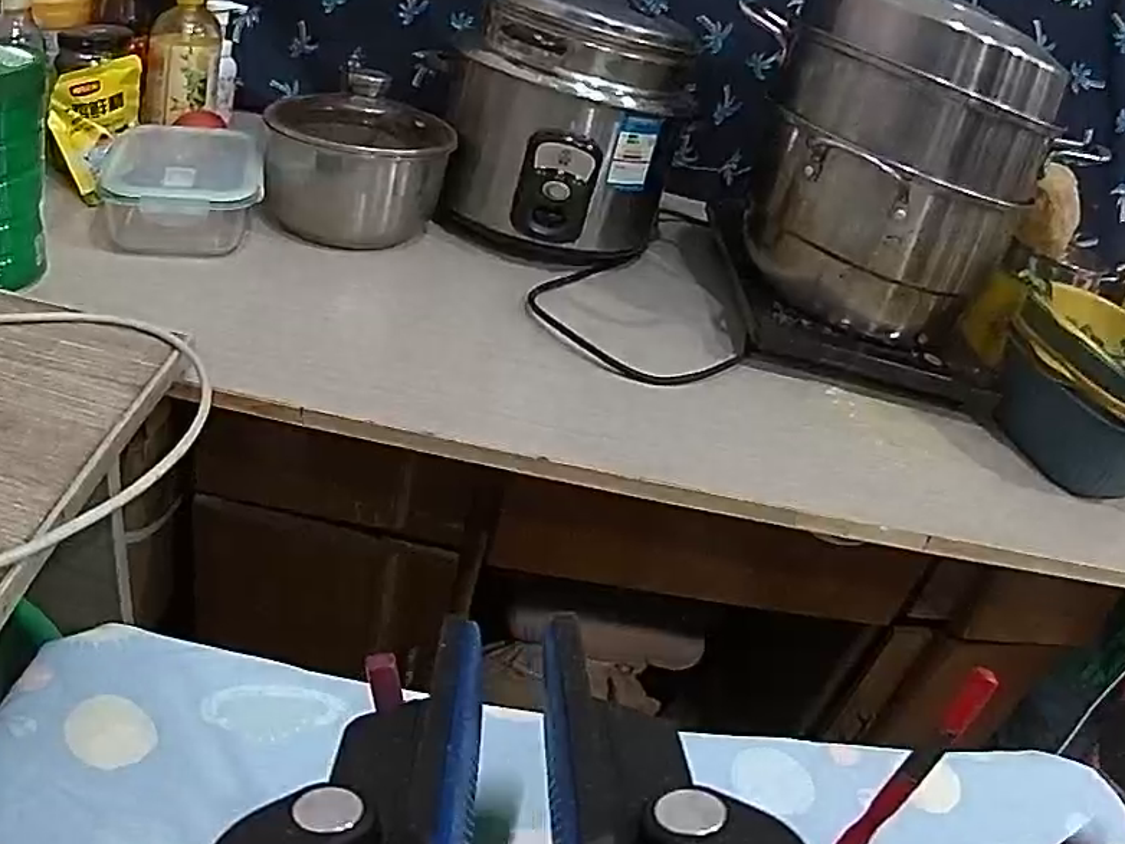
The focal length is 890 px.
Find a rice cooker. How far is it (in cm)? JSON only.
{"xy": [568, 101], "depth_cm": 78.1}
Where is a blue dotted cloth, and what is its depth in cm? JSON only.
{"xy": [130, 744], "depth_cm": 38.4}
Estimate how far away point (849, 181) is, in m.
0.722
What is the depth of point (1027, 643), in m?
0.841
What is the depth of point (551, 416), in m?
0.648
